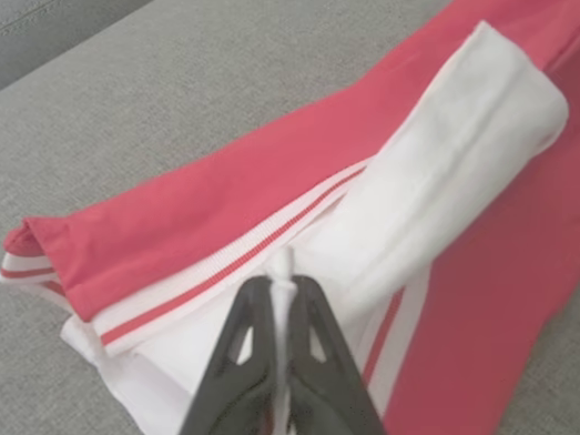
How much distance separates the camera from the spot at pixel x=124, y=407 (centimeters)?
18.6 centimeters
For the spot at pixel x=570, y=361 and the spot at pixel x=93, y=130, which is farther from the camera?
The spot at pixel x=93, y=130
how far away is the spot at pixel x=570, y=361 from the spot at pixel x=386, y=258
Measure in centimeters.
10.7 centimeters
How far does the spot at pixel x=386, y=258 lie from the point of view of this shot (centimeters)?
12.4 centimeters
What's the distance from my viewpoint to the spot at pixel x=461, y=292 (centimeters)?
19.3 centimeters
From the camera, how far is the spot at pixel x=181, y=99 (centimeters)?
29.4 centimeters
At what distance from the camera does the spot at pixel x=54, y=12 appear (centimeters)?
49.1 centimeters
